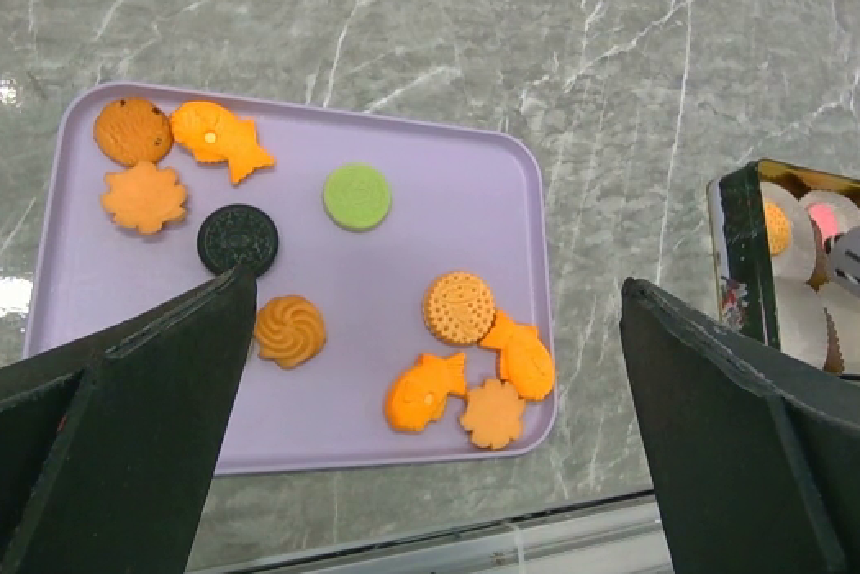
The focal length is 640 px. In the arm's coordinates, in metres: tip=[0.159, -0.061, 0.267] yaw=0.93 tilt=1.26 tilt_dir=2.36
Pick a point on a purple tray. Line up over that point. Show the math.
Purple tray: pixel (466, 184)
Where the gripper would land: (276, 378)
Offset right in the picture ~ 0.117 m
Offset up in the picture ~ 0.139 m
Picture right, in the arm's axes = (cos(yaw), sin(yaw)) = (cos(0.93), sin(0.93)) = (0.598, 0.802)
Picture up, in the arm's axes = (-sin(yaw), cos(yaw)) = (-0.802, 0.598)
Move = offset right * picture right + offset up * picture up = 0.117 * (0.598, 0.802) + 0.139 * (-0.802, 0.598) = (-0.042, 0.177) m
Target = tip + move = (0.159, -0.061) + (-0.042, 0.177) = (0.117, 0.116) m
Distance to move = sqrt((-0.042)**2 + 0.177**2) = 0.182 m
Lined up before the move (within 0.02 m)? 0.182 >= 0.02, so no
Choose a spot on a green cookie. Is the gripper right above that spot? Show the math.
Green cookie: pixel (356, 195)
Where the gripper would land: (276, 378)
Offset right in the picture ~ 0.038 m
Offset up in the picture ~ 0.117 m
Picture right, in the arm's axes = (cos(yaw), sin(yaw)) = (cos(0.93), sin(0.93)) = (0.598, 0.802)
Picture up, in the arm's axes = (-sin(yaw), cos(yaw)) = (-0.802, 0.598)
Move = offset right * picture right + offset up * picture up = 0.038 * (0.598, 0.802) + 0.117 * (-0.802, 0.598) = (-0.071, 0.100) m
Target = tip + move = (0.159, -0.061) + (-0.071, 0.100) = (0.088, 0.039) m
Distance to move = sqrt((-0.071)**2 + 0.100**2) = 0.123 m
Lined up (within 0.02 m)? 0.123 >= 0.02, so no
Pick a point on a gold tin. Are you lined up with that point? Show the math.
Gold tin: pixel (746, 299)
Where the gripper would land: (276, 378)
Offset right in the picture ~ 0.342 m
Offset up in the picture ~ 0.073 m
Picture right, in the arm's axes = (cos(yaw), sin(yaw)) = (cos(0.93), sin(0.93)) = (0.598, 0.802)
Picture up, in the arm's axes = (-sin(yaw), cos(yaw)) = (-0.802, 0.598)
Move = offset right * picture right + offset up * picture up = 0.342 * (0.598, 0.802) + 0.073 * (-0.802, 0.598) = (0.146, 0.318) m
Target = tip + move = (0.159, -0.061) + (0.146, 0.318) = (0.305, 0.257) m
Distance to move = sqrt(0.146**2 + 0.318**2) = 0.350 m
Lined up (within 0.02 m)? 0.350 >= 0.02, so no
